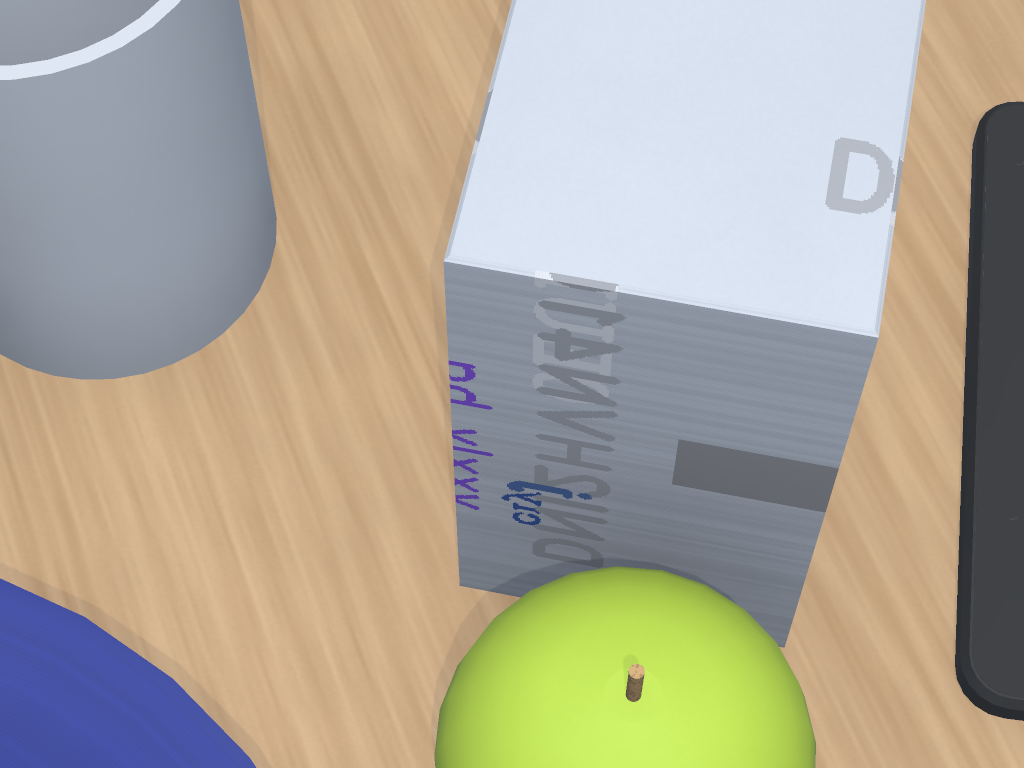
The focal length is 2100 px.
between the box near (x=672, y=286) and point (x=220, y=10) which is further from camera
Answer: point (x=220, y=10)
From this vantage point, how far off is point (x=792, y=189) in inches? Roughly is fine. Just the number.
Answer: 12
Camera-to-point (x=38, y=139) range in inches? Roughly is fine. Just the number.
Answer: 14
Point (x=810, y=102) — depth in inches? Roughly is fine. Just the number.
Answer: 13
please estimate depth for point (x=899, y=212)
(in inches) Roughly is fine. Just the number.
Answer: 18
